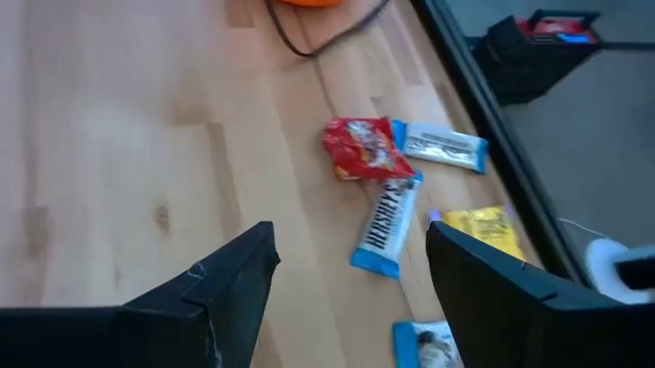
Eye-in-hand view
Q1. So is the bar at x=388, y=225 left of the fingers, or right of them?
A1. right

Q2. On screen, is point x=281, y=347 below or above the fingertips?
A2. below

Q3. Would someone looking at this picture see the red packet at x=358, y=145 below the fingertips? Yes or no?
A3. no

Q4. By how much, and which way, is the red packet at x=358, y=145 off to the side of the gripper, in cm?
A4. 1.4 cm right

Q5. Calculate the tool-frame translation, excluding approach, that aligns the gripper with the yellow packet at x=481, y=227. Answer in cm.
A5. 11.1 cm right; 7.0 cm down

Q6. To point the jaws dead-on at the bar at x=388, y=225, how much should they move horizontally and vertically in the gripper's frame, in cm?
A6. 3.4 cm right; 5.9 cm down

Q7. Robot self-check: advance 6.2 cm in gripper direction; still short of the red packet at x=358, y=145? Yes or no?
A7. yes

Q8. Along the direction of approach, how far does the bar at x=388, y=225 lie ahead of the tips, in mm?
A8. about 119 mm

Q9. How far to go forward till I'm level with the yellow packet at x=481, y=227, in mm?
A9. about 136 mm

